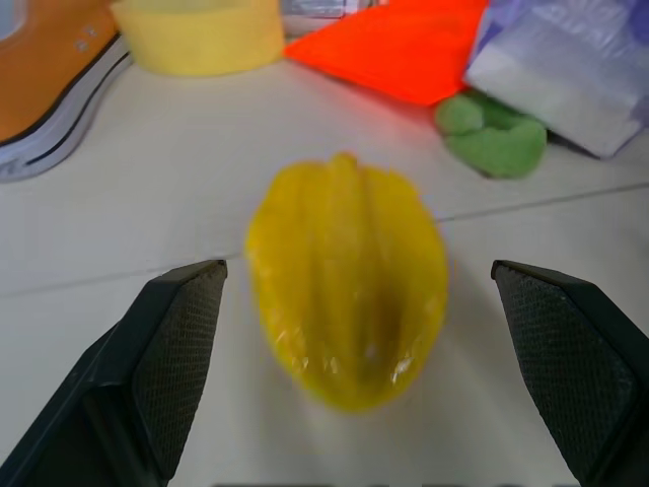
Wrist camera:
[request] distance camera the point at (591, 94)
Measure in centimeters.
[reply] About 20.4 centimeters.
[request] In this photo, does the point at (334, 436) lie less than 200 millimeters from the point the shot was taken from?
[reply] Yes
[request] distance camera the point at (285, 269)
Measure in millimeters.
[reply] Somewhere near 127 millimeters.
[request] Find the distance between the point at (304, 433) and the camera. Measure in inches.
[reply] About 5.2 inches from the camera.
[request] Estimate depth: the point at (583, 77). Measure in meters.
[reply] About 0.201 meters.
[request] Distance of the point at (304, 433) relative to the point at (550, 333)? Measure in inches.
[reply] Roughly 3.4 inches in a straight line.
